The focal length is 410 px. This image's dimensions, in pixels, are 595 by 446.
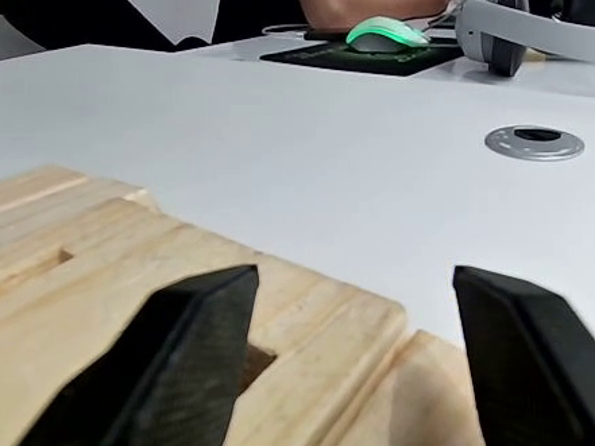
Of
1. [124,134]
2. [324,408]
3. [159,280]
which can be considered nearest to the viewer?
[324,408]

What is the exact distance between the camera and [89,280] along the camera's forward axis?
5.19 inches

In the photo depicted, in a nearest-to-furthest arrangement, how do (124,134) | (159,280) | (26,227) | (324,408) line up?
(324,408), (159,280), (26,227), (124,134)

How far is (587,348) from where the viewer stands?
0.06 m

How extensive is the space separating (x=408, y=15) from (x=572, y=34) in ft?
2.15

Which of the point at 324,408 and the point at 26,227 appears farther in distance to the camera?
the point at 26,227

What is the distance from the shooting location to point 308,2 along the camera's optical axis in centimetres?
84.4

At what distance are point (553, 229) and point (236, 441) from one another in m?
0.16

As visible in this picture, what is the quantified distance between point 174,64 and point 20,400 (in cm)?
55.0

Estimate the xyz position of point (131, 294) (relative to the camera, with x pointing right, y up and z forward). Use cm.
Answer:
(-4.8, -2.1, 12.4)

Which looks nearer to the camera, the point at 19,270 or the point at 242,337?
the point at 242,337

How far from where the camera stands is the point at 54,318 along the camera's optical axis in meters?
0.12

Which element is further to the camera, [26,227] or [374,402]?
[26,227]

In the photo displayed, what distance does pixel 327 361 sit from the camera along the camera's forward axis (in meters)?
0.09

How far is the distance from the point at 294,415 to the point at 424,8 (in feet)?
3.40

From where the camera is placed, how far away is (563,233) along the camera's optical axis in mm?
168

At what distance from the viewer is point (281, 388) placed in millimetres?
88

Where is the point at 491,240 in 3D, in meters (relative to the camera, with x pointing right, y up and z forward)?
(0.085, -0.007, 0.170)

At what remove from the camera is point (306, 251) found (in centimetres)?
17.8

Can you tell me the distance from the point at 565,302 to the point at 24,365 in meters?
0.12

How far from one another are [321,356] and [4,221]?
15.0cm

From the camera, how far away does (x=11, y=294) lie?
13.0 cm

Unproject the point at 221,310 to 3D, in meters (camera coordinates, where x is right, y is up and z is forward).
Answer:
(-0.015, -0.017, 0.081)
